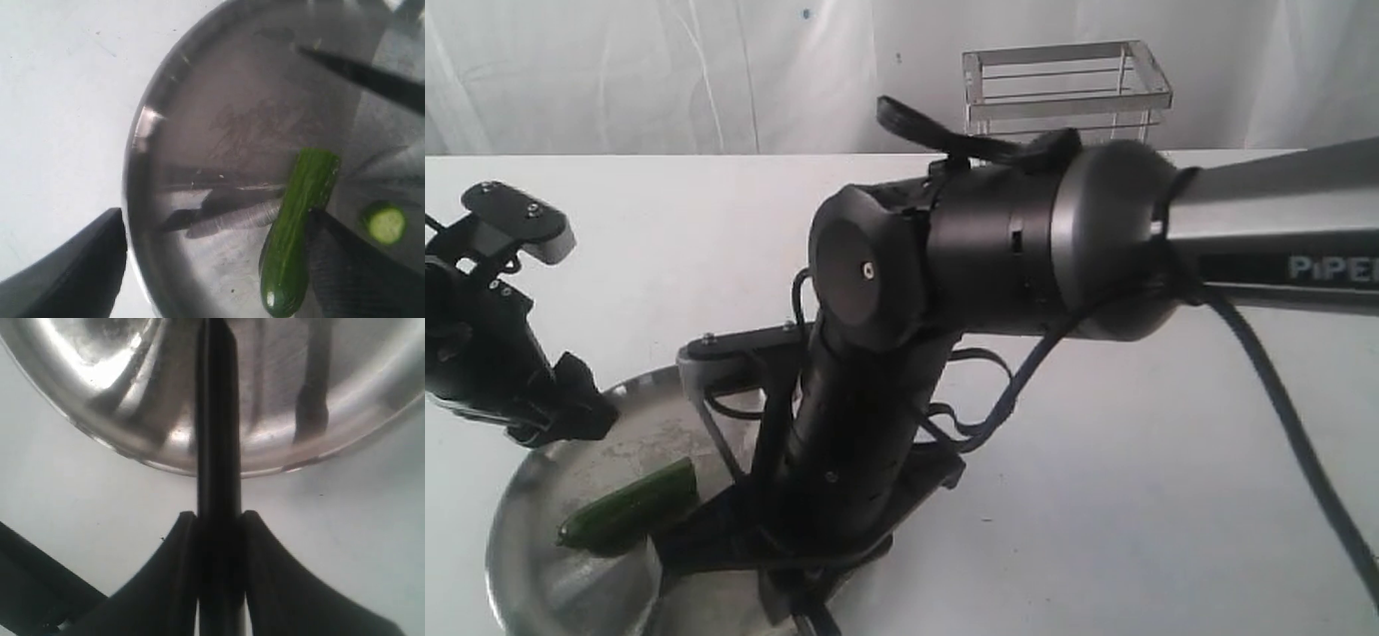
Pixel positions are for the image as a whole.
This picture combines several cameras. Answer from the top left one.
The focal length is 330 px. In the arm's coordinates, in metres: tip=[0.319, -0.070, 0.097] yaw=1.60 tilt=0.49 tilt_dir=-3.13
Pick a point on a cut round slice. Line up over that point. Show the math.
Cut round slice: at (385, 223)
Going straight down, the gripper lands at: (212, 213)
Gap right in the image: about 0.104 m
Gap up in the image: about -0.005 m
Image right, in the arm's axes = (cos(yaw), sin(yaw)) = (cos(1.60), sin(1.60)) = (-0.029, 1.000)
Image up, in the arm's axes = (-sin(yaw), cos(yaw)) = (-1.000, -0.029)
Move = gap right * image right + gap up * image up = 0.104 * (-0.029, 1.000) + (-0.005) * (-1.000, -0.029) = (0.002, 0.104) m
Target = tip + move = (0.319, -0.070) + (0.002, 0.104) = (0.321, 0.034) m
Length of the move = sqrt(0.002^2 + 0.104^2) = 0.104 m
Lined up before the move (within 0.02 m)? 0.104 >= 0.02, so no
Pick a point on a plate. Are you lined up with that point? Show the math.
Plate: at (219, 119)
Going straight down, the gripper lands at: (212, 213)
Gap right in the image: about 0.004 m
Gap up in the image: about 0.059 m
Image right, in the arm's axes = (cos(yaw), sin(yaw)) = (cos(1.60), sin(1.60)) = (-0.029, 1.000)
Image up, in the arm's axes = (-sin(yaw), cos(yaw)) = (-1.000, -0.029)
Move = gap right * image right + gap up * image up = 0.004 * (-0.029, 1.000) + 0.059 * (-1.000, -0.029) = (-0.059, 0.002) m
Target = tip + move = (0.319, -0.070) + (-0.059, 0.002) = (0.260, -0.068) m
Length of the move = sqrt((-0.059)^2 + 0.002^2) = 0.059 m
Lined up (within 0.02 m)? 0.059 >= 0.02, so no
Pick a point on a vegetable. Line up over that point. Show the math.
Vegetable: at (295, 232)
Going straight down, the gripper lands at: (212, 213)
Gap right in the image: about 0.042 m
Gap up in the image: about -0.007 m
Image right, in the arm's axes = (cos(yaw), sin(yaw)) = (cos(1.60), sin(1.60)) = (-0.029, 1.000)
Image up, in the arm's axes = (-sin(yaw), cos(yaw)) = (-1.000, -0.029)
Move = gap right * image right + gap up * image up = 0.042 * (-0.029, 1.000) + (-0.007) * (-1.000, -0.029) = (0.006, 0.042) m
Target = tip + move = (0.319, -0.070) + (0.006, 0.042) = (0.325, -0.028) m
Length of the move = sqrt(0.006^2 + 0.042^2) = 0.042 m
Lined up before the move (within 0.02 m)? 0.042 >= 0.02, so no
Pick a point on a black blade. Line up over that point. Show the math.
Black blade: at (372, 75)
Going straight down, the gripper lands at: (212, 213)
Gap right in the image: about 0.102 m
Gap up in the image: about 0.087 m
Image right, in the arm's axes = (cos(yaw), sin(yaw)) = (cos(1.60), sin(1.60)) = (-0.029, 1.000)
Image up, in the arm's axes = (-sin(yaw), cos(yaw)) = (-1.000, -0.029)
Move = gap right * image right + gap up * image up = 0.102 * (-0.029, 1.000) + 0.087 * (-1.000, -0.029) = (-0.090, 0.099) m
Target = tip + move = (0.319, -0.070) + (-0.090, 0.099) = (0.229, 0.029) m
Length of the move = sqrt((-0.090)^2 + 0.099^2) = 0.134 m
Lined up before the move (within 0.02 m)? 0.134 >= 0.02, so no
